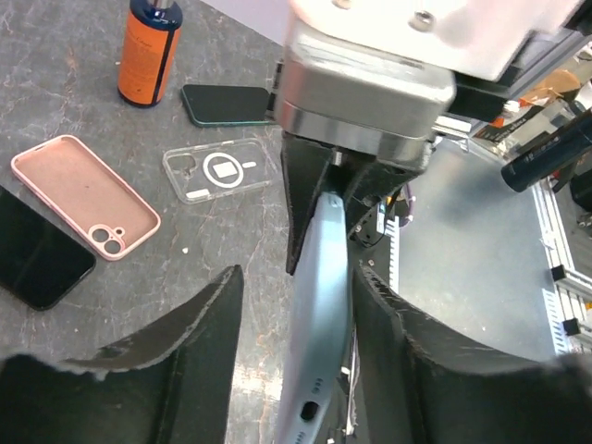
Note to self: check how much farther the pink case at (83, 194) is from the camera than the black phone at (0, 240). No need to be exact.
~61 mm

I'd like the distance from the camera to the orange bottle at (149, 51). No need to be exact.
~453 mm

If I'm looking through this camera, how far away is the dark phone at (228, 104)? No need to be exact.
~597 mm

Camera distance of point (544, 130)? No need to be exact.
~834 mm

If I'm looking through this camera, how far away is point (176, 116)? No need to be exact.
~550 mm

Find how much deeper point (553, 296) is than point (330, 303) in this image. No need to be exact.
~623 mm

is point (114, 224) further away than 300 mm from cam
Yes

